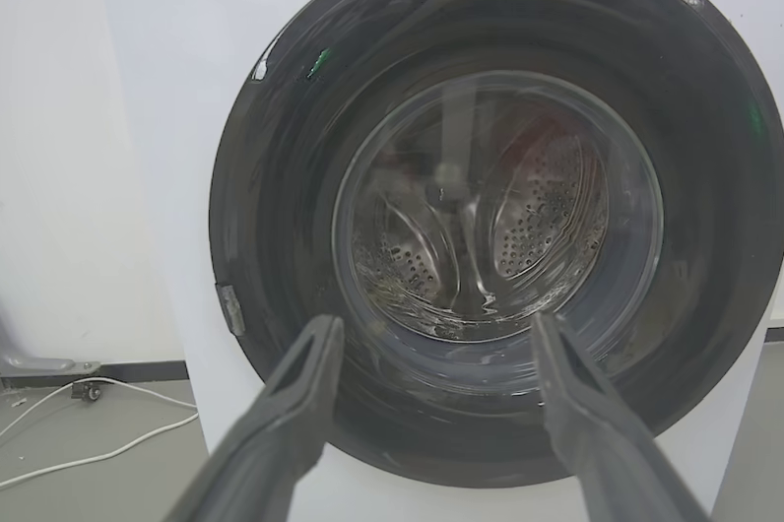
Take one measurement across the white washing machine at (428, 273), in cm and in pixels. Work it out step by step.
True size ≈ 54.9 cm
Edge pixels: (164, 273), (777, 273)
Apparent size = 777 - 164 = 613 px
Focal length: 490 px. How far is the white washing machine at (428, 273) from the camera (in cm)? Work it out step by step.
Depth = focal length × true size / apparent size = 490 × 54.9 / 613 = 43.9 cm
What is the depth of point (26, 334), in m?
1.070
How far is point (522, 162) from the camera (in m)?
0.457
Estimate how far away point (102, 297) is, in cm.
105.3
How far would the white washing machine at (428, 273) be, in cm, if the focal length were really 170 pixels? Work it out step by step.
Depth = focal length × true size / apparent size = 170 × 54.9 / 613 = 15.2 cm
